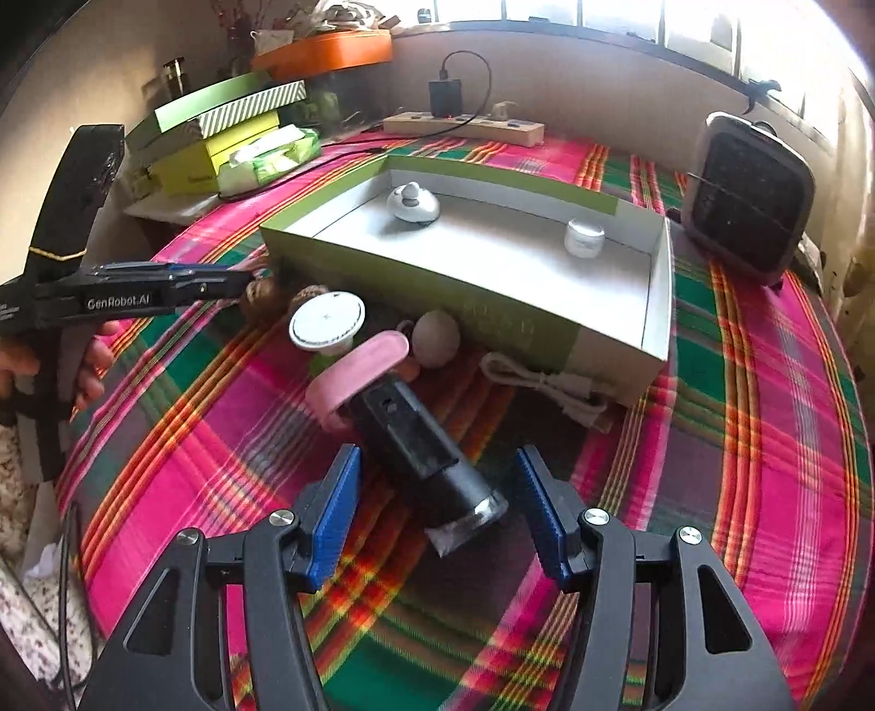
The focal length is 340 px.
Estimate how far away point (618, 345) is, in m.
0.116
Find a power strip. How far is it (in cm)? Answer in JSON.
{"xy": [514, 132], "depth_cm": 37.0}
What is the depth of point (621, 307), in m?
0.173
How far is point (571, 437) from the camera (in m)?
0.131
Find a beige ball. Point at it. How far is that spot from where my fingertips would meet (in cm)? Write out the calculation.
Where the fingertips would meet: pixel (438, 459), depth ~ 12.9 cm
Beige ball: pixel (436, 342), depth ~ 14.2 cm
Ahead = object depth - fingertip depth = 14.2 - 12.9 = 1.3 cm
Right of the fingertips ~ -0.1 cm
Down from the fingertips ~ -4.7 cm
Total distance = sqrt(ahead**2 + right**2 + down**2) = sqrt(1.3**2 + (-0.1)**2 + (-4.7)**2) = 4.9 cm
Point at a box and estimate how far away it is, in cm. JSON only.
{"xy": [493, 262], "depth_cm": 20.1}
